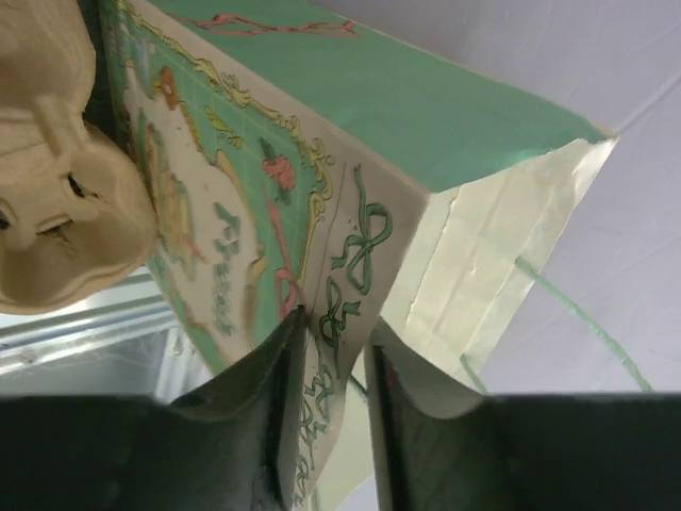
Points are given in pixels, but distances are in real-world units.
the spot at <611, 325>–the spot at <335, 350> distance ... 7 in
camera range to the spot at <601, 320> ... 9 in
the spot at <643, 105> vs the spot at <97, 86> farther ... the spot at <97, 86>
range the spot at <601, 320> to the spot at <643, 105> ... 5 in
the spot at <237, 290> distance from lens ... 8 in
measured depth of the spot at <335, 350> ... 5 in
